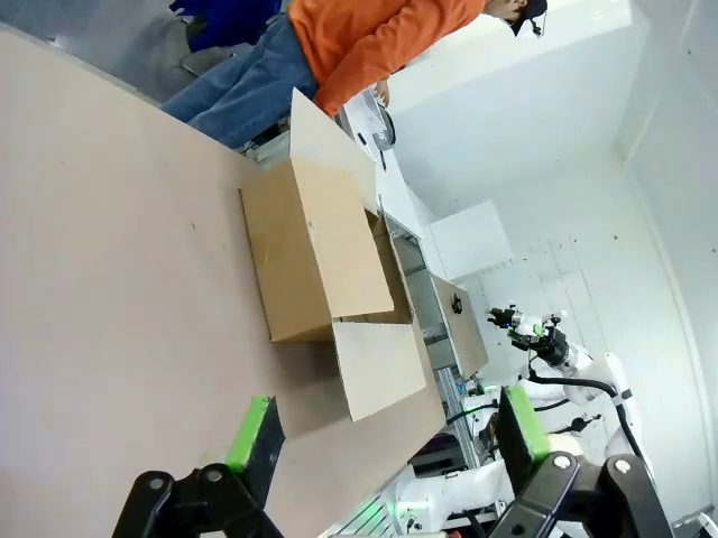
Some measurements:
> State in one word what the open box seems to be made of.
Cardboard
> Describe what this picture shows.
A sideways view from above a gripper shows an open brown box on a pale table, with a person in orange and jeans nearby and a white robot arm in the background.
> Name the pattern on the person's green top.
The top is plain orange, not green.
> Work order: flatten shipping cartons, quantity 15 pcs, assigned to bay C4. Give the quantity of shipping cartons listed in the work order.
The quantity listed is 15 pcs.
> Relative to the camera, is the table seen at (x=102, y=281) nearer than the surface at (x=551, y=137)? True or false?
true
